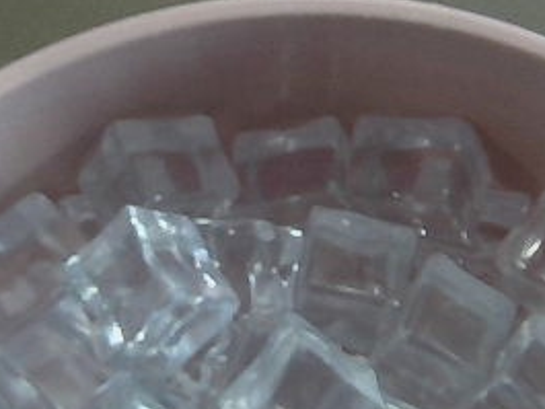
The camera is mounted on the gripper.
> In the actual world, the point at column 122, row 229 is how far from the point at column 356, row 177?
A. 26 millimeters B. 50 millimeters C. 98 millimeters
B. 50 millimeters
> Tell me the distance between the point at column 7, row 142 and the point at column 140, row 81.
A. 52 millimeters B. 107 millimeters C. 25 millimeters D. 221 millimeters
C. 25 millimeters
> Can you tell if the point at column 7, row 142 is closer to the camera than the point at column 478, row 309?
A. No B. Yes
B. Yes
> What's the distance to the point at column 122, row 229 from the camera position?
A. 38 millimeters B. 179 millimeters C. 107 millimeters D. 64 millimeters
B. 179 millimeters
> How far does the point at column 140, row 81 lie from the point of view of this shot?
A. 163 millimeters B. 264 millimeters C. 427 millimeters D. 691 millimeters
A. 163 millimeters
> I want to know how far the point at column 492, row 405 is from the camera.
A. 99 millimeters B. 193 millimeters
B. 193 millimeters
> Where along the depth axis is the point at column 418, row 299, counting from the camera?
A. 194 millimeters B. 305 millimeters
A. 194 millimeters
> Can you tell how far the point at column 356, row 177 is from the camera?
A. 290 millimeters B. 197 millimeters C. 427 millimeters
B. 197 millimeters
